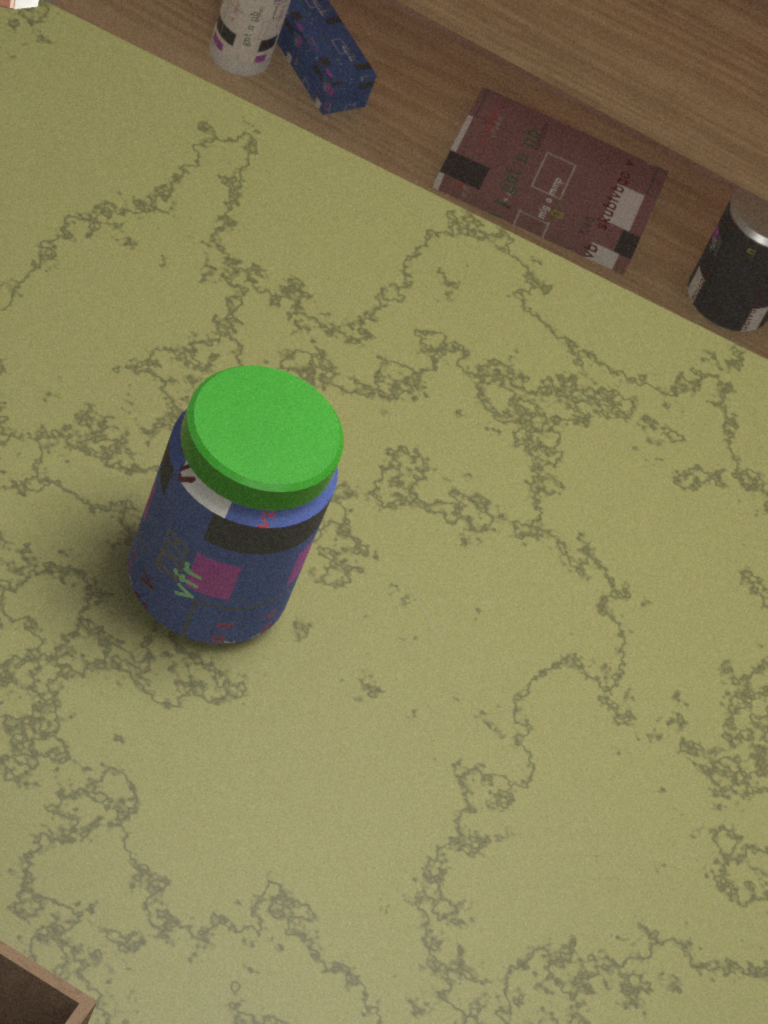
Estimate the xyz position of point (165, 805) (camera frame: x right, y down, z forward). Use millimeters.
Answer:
(-79, 106, 1158)

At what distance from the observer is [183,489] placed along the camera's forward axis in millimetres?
1148

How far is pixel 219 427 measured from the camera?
114.2 centimetres

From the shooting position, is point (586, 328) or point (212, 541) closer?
point (212, 541)

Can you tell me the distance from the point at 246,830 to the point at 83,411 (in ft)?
0.645

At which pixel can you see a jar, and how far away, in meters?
(236,504), 1.143 meters

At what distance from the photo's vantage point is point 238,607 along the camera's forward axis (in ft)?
3.884

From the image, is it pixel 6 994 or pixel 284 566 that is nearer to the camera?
pixel 6 994

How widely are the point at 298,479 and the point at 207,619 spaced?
8.1 cm

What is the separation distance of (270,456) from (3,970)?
220 millimetres

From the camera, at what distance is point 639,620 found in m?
1.272

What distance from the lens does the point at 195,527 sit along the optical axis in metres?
1.154

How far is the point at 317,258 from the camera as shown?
134.5 cm

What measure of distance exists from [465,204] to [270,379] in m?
1.491

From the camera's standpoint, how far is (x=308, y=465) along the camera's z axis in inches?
44.98

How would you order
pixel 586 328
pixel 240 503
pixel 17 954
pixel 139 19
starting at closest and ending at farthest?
pixel 17 954, pixel 240 503, pixel 586 328, pixel 139 19

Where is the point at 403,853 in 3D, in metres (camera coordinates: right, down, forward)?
(0.007, 0.125, 1.173)

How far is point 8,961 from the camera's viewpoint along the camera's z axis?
1017 millimetres
